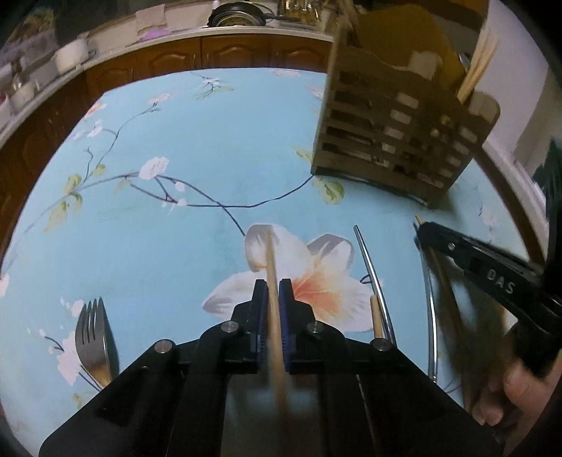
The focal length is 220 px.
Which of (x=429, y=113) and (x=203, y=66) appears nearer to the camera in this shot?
(x=429, y=113)

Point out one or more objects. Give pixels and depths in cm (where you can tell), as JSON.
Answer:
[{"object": "rack", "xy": [397, 141], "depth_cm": 14.0}, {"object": "metal chopstick", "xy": [372, 278], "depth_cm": 13.6}, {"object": "fork", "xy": [92, 338]}, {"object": "wooden chopstick", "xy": [271, 267], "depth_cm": 13.6}, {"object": "cloth", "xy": [197, 148], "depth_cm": 19.4}]

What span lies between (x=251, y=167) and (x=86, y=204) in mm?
163

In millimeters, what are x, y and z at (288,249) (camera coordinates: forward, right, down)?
(143, 12, 12)

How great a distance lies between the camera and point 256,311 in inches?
3.60

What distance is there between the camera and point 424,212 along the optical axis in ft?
0.578

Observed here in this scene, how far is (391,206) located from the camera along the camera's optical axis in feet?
0.572

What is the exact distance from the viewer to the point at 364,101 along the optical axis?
0.122m

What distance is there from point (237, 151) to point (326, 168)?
84 mm

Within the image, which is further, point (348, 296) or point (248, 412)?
point (348, 296)

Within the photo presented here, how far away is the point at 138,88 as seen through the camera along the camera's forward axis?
0.989ft

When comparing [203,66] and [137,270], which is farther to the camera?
[203,66]

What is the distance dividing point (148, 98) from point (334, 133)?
31.0cm

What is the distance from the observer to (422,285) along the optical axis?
135 mm

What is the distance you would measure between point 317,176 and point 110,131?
0.278m

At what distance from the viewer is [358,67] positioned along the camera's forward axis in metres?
0.102

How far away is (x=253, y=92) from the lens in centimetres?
27.6

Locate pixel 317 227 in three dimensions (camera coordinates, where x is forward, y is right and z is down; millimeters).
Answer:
(155, 34, -2)
